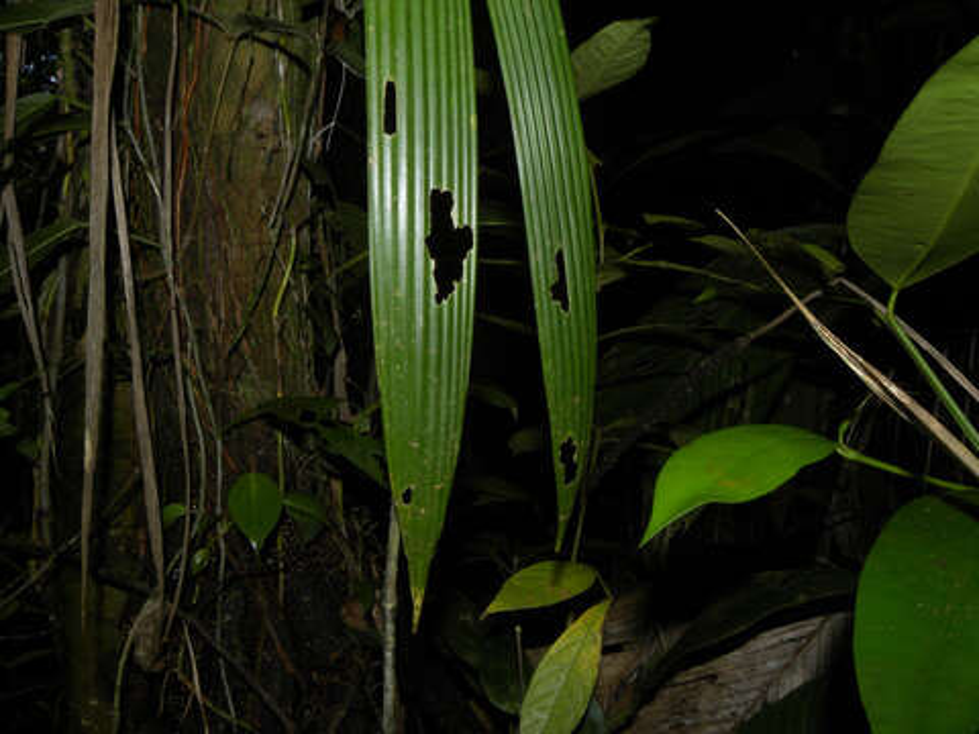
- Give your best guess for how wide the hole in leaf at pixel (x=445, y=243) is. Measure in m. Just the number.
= 0.021
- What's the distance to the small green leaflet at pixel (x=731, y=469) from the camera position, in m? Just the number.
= 0.454
